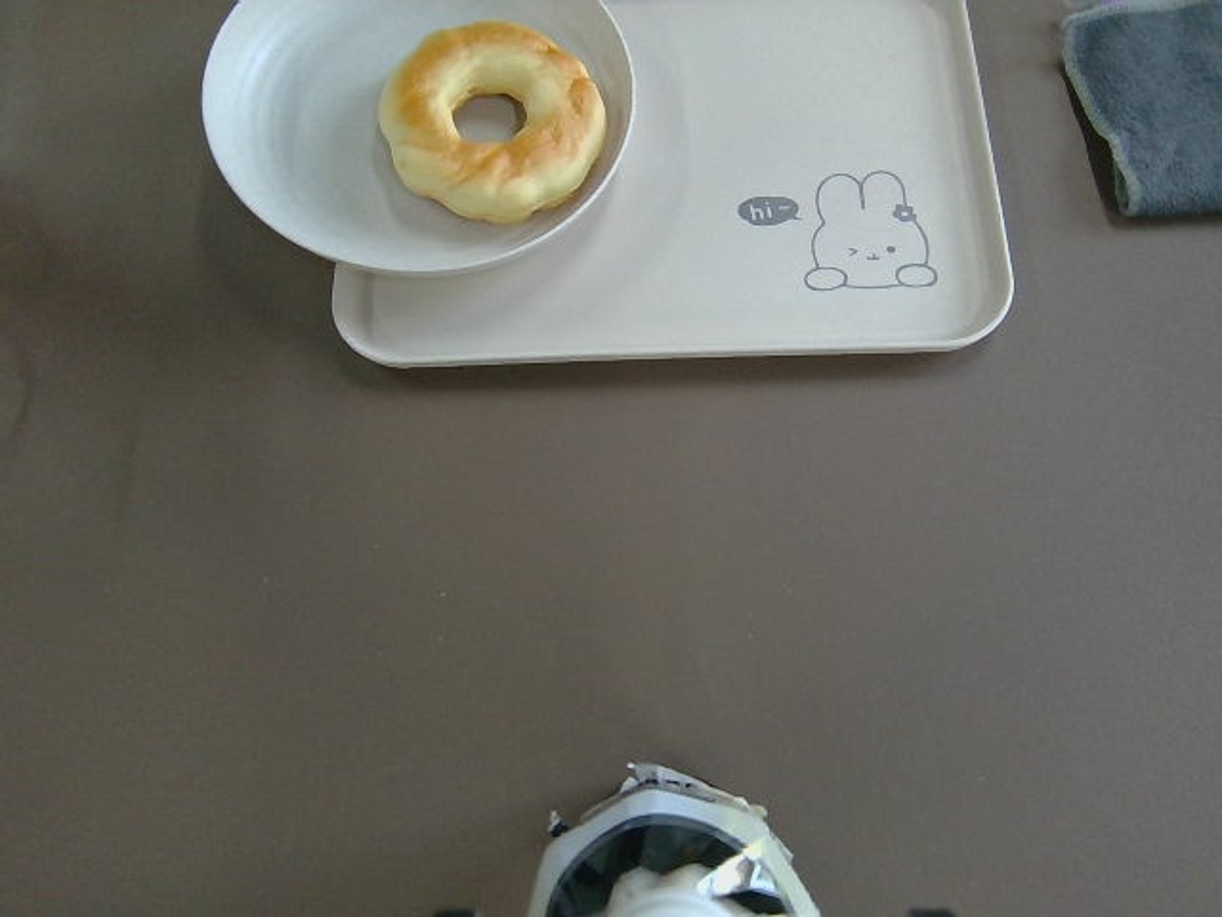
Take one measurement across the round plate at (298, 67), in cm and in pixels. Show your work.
True size ≈ 18.9 cm
Edge pixels: (209, 137), (627, 137)
Size in the image = 627 - 209 = 418 px
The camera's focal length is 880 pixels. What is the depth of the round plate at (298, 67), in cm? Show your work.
Depth = focal length * true size / size in the image = 880 * 18.9 / 418 = 39.8 cm
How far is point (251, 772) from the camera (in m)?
0.35
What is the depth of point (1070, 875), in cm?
32.7
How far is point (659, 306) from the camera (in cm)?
40.7
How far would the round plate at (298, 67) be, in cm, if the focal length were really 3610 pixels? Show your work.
Depth = focal length * true size / size in the image = 3610 * 18.9 / 418 = 163.2 cm
